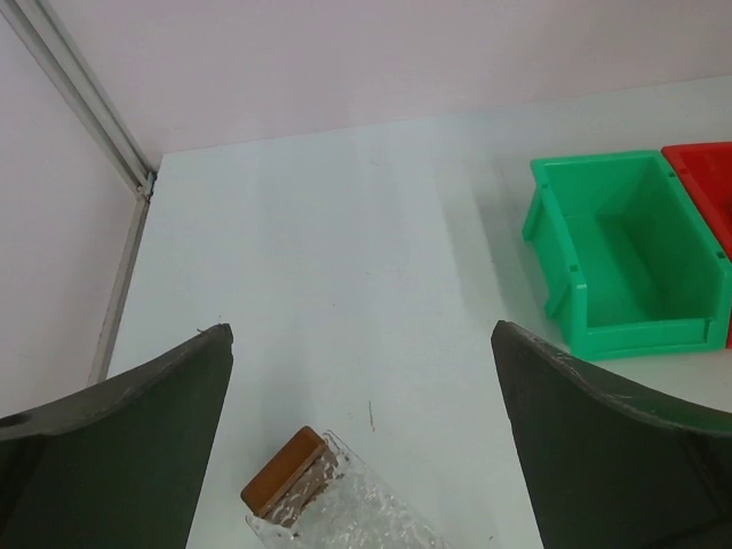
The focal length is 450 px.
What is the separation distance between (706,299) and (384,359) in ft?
0.88

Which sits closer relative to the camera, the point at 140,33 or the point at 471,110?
the point at 140,33

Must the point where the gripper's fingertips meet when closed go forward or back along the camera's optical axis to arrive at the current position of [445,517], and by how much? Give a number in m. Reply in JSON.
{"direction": "forward", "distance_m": 0.176}

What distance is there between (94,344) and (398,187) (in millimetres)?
376

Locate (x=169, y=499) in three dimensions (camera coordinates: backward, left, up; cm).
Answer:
(-10.6, 4.8, -5.3)

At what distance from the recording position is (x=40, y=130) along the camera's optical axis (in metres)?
0.44

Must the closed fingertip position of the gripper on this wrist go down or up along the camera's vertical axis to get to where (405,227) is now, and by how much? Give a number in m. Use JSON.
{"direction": "up", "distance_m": 0.074}

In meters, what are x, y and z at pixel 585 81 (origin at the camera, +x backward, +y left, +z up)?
(-0.556, -0.270, 0.247)

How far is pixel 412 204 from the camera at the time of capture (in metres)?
0.51

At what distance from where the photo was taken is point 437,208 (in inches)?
19.83

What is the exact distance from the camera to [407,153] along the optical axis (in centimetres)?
56.1

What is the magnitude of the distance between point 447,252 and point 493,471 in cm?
21.7

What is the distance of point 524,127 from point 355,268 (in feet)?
0.98

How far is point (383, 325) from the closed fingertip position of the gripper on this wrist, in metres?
0.28

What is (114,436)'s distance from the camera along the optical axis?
0.08 m

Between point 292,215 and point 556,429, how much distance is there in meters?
0.45

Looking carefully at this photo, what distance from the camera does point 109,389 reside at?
3.81 inches

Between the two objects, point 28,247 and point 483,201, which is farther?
point 483,201

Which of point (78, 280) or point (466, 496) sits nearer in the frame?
point (466, 496)

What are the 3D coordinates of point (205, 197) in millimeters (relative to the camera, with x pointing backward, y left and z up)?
(-548, 203, 99)

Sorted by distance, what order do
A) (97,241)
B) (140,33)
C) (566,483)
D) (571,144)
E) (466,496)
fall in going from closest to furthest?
(566,483)
(466,496)
(140,33)
(97,241)
(571,144)

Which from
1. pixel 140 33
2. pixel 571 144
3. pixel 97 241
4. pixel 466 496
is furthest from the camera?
pixel 571 144

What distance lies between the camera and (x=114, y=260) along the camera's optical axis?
0.53m

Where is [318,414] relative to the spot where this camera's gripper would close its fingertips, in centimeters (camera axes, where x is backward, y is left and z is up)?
(-23.1, 4.2, -9.9)

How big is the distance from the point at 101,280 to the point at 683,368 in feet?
1.91

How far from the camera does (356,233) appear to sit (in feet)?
1.62

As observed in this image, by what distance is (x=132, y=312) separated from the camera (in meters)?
0.46
